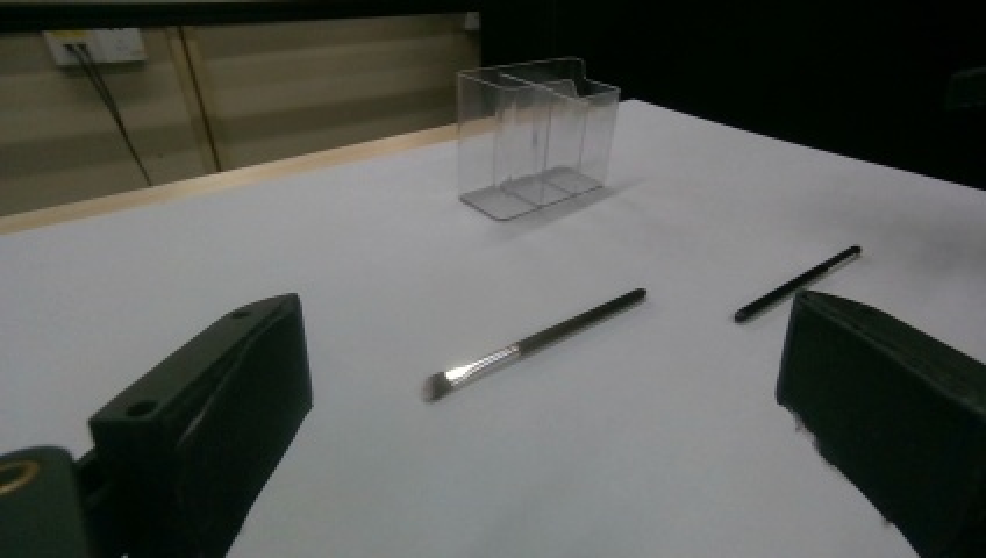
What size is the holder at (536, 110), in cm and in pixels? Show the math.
Actual span ≈ 12.4 cm
Opposite edges: (538, 61), (538, 208)
Apparent span = 208 − 61 = 147 px
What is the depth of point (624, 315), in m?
0.299
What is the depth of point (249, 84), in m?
1.360
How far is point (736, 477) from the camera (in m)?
0.208
